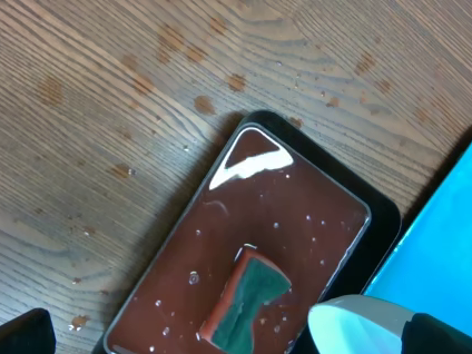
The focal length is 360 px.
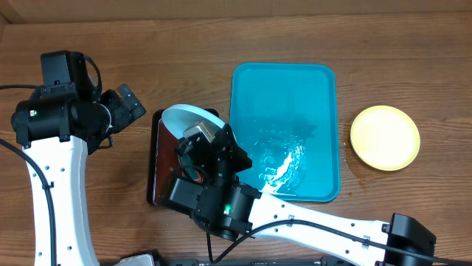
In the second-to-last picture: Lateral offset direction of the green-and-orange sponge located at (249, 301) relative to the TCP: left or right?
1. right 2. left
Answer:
1. right
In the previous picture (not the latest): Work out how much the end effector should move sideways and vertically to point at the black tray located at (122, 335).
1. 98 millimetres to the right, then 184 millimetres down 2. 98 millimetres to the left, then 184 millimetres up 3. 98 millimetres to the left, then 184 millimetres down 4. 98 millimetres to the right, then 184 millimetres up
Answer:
3. 98 millimetres to the left, then 184 millimetres down
